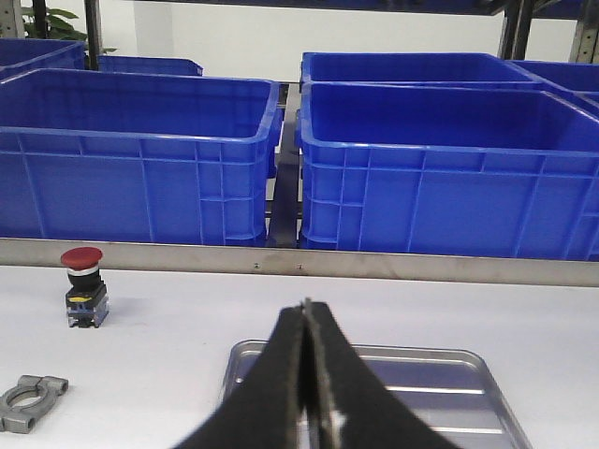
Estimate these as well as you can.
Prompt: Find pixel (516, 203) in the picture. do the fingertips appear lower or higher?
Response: Lower.

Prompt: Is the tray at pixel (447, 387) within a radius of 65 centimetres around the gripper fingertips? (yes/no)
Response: Yes.

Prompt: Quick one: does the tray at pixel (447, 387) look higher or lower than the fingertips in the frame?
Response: Lower.

